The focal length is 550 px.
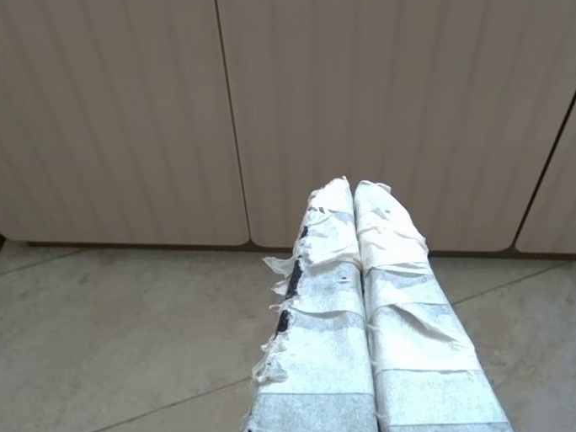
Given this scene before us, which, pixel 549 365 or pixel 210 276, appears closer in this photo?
pixel 549 365

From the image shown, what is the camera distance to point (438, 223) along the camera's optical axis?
0.84 m

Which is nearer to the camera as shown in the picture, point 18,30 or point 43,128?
point 18,30

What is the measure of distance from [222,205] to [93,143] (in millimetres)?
203

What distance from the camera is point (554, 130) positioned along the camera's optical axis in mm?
695

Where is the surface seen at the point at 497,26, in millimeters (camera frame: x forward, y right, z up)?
(598, 231, 208)

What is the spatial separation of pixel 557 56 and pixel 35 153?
27.32 inches

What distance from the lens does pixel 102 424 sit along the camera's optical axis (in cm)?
76.7

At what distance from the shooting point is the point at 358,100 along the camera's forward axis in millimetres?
682

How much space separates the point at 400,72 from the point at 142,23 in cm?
30.0

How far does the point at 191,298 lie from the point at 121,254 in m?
0.16

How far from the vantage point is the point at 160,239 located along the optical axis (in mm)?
921

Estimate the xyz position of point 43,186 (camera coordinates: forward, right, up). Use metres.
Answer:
(0.840, -0.369, 0.044)

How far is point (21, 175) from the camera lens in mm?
828

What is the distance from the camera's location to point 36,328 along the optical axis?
880mm

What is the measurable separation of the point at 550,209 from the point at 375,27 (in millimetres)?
410

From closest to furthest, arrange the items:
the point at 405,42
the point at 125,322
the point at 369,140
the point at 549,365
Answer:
the point at 405,42, the point at 369,140, the point at 549,365, the point at 125,322

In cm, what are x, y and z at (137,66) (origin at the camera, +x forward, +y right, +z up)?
(66.5, -17.9, 17.9)

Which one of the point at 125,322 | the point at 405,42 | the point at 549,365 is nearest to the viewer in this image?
the point at 405,42

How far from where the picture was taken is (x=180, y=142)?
0.75 m

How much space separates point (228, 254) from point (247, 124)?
0.31m

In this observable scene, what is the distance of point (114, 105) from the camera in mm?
714

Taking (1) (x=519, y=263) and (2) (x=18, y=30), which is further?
(1) (x=519, y=263)
